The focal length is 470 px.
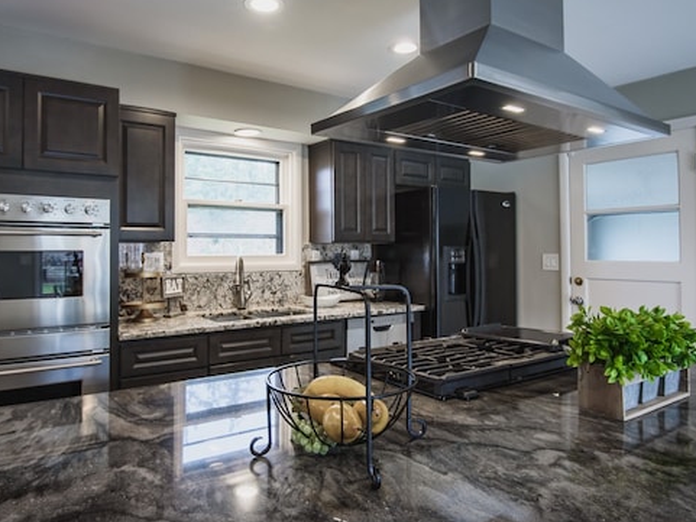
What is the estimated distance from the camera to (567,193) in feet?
12.9

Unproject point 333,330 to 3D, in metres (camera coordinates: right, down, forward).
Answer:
(-0.10, 0.46, 3.12)

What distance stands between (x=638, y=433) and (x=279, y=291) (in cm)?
273

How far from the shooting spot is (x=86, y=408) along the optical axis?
48.3 inches

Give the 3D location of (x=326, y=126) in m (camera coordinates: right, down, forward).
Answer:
(-0.08, -0.50, 1.71)

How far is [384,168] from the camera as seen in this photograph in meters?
3.70

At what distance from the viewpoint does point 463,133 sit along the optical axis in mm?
1803

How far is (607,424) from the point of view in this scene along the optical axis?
1.19 meters

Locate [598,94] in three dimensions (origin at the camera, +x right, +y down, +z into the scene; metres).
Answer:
(0.81, -0.55, 1.56)

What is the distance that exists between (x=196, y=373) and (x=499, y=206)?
2854 mm

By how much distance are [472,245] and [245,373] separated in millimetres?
2600

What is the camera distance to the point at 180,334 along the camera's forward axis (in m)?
2.50

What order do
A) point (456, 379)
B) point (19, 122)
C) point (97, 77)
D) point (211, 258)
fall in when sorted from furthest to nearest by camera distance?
point (211, 258) > point (97, 77) > point (19, 122) > point (456, 379)

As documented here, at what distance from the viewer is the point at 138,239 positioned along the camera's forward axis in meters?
2.67

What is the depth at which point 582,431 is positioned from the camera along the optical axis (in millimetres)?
1144

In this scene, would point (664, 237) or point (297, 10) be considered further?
point (664, 237)

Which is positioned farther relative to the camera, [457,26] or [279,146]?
[279,146]

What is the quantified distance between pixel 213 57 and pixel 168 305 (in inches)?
63.8

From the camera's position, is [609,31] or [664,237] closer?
[609,31]

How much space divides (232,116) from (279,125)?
1.19 ft

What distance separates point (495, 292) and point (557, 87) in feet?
9.32

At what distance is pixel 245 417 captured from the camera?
3.87 ft

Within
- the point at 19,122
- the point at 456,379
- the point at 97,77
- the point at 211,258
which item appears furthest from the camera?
the point at 211,258
